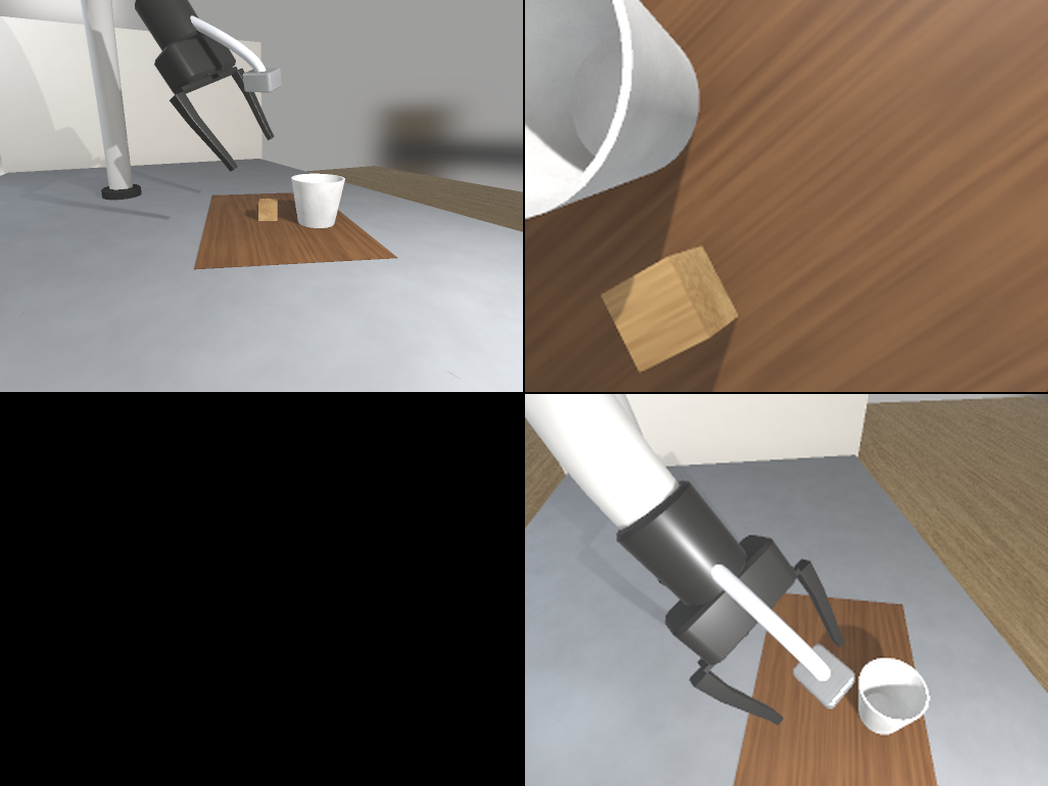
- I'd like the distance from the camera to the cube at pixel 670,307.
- 0.198 m
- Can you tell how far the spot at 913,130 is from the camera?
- 0.209 m
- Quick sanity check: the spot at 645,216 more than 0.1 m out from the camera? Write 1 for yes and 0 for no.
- 1
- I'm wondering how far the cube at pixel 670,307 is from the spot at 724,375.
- 0.051 m
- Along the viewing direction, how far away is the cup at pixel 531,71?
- 0.216 m
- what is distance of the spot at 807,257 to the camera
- 0.219 m
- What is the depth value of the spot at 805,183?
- 0.219 m
